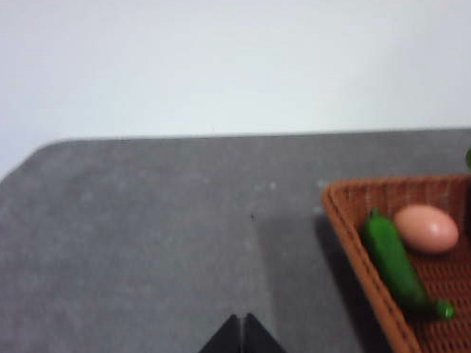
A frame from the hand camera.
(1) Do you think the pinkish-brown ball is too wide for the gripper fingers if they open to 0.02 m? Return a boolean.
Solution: True
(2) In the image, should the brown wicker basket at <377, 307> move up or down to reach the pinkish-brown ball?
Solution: up
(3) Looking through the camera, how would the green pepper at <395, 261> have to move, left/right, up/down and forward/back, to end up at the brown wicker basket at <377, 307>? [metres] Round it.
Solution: left by 0.04 / down by 0.02 / back by 0.08
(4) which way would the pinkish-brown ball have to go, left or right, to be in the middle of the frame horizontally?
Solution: left
